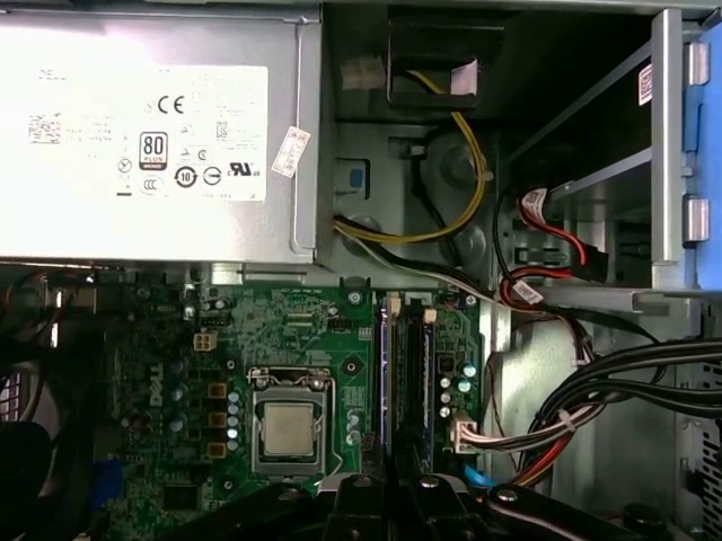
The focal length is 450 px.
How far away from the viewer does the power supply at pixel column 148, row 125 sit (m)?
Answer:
Looks like 0.138 m.
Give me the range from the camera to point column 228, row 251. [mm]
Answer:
Around 138 mm.
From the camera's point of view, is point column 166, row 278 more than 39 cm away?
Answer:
no
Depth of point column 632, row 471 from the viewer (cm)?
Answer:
The camera is 30.2 cm from point column 632, row 471.
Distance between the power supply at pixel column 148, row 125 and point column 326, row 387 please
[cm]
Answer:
Straight line: 18.5 cm.
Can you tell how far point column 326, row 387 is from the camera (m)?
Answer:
It's about 0.275 m away.
